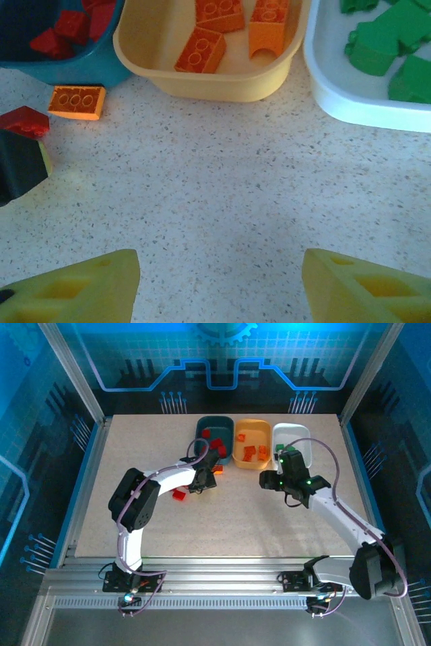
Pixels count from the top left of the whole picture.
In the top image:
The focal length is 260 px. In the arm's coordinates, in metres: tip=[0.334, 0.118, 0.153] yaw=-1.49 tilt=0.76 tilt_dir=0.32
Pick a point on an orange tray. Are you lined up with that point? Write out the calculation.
Orange tray: pixel (203, 84)
Where the gripper would land if lowered straight down: (256, 247)
Offset right in the image ~ -0.032 m
Offset up in the image ~ 0.128 m
Image right, in the arm's axes = (cos(yaw), sin(yaw)) = (cos(-1.49), sin(-1.49)) = (0.081, -0.997)
Image up, in the arm's axes = (-sin(yaw), cos(yaw)) = (0.997, 0.081)
Move = offset right * image right + offset up * image up = -0.032 * (0.081, -0.997) + 0.128 * (0.997, 0.081) = (0.125, 0.042) m
Target = tip + move = (0.334, 0.118) + (0.125, 0.042) = (0.459, 0.160) m
Distance to move = sqrt(0.125**2 + 0.042**2) = 0.132 m
Lined up (within 0.02 m)? 0.132 >= 0.02, so no
